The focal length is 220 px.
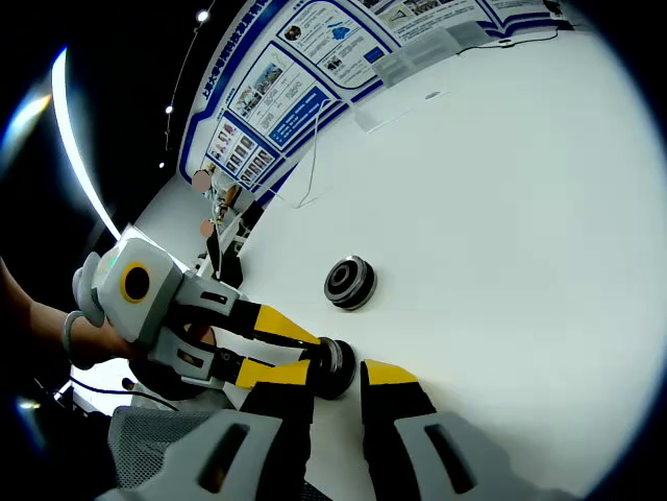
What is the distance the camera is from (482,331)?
0.302 feet

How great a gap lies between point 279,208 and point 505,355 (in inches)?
24.57

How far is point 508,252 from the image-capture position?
0.337ft

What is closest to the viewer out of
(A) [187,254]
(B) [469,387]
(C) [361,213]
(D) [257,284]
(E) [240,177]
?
(B) [469,387]

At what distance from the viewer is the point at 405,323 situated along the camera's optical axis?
13.1 cm

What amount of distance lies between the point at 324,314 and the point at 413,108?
450 millimetres

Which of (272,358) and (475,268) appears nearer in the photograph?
(475,268)

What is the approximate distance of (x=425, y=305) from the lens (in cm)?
12.8

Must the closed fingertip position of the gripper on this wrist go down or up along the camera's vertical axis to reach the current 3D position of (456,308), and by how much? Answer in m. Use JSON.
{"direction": "up", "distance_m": 0.033}

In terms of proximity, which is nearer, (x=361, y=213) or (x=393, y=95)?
(x=361, y=213)

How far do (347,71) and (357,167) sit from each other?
6.536 feet

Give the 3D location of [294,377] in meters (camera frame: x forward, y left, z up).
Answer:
(0.085, 0.019, -0.052)

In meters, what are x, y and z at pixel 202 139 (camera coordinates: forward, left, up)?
(2.707, 2.181, 1.915)

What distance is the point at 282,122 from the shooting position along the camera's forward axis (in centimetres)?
223.8

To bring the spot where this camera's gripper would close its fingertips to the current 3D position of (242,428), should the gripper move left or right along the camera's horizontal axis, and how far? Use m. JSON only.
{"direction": "left", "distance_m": 0.033}

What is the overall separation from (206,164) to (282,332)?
13.768 feet

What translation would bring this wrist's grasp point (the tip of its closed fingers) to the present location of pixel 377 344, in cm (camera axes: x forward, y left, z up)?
(1.0, -2.2, 0.5)

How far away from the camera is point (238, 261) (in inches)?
23.63

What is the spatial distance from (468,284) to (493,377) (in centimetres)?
5.7

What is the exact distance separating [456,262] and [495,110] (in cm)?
22.9

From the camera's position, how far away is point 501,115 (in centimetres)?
16.3

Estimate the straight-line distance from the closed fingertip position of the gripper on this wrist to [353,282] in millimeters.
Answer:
57

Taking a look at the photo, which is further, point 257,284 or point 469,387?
point 257,284

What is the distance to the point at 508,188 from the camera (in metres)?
0.12

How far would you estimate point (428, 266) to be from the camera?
0.470ft

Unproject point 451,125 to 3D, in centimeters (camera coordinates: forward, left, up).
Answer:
(22.7, -15.2, 17.6)

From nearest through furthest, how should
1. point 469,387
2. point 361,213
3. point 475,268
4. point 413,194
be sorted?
point 469,387
point 475,268
point 413,194
point 361,213
